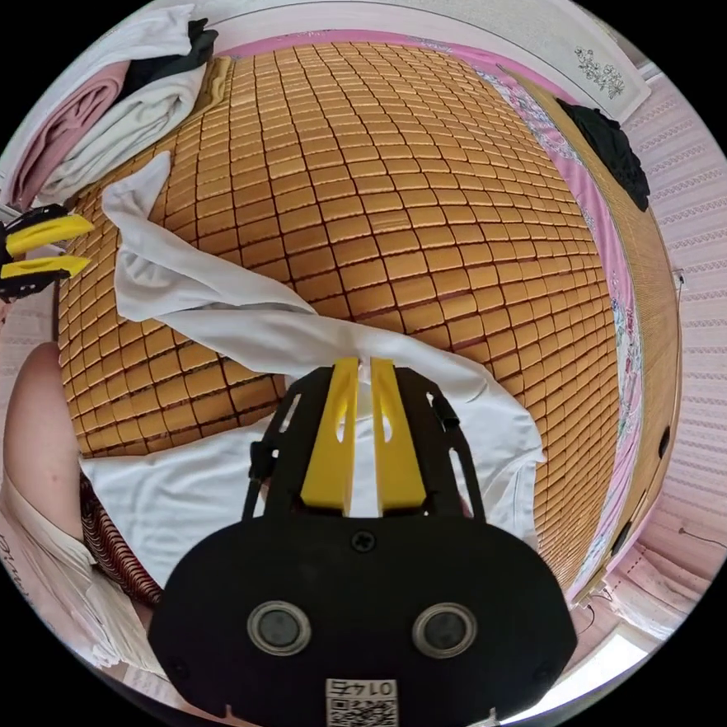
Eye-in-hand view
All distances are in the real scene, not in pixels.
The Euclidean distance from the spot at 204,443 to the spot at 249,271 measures 0.152 metres.
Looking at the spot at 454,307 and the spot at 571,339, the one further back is the spot at 571,339.
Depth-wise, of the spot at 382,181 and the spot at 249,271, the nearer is the spot at 249,271.
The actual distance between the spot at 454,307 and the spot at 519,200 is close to 0.196 metres.
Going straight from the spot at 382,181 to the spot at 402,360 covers 0.177 metres.
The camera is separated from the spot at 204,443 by 0.171 metres.
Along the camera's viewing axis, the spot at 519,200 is 0.212 metres out.
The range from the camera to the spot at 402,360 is 0.186 metres.
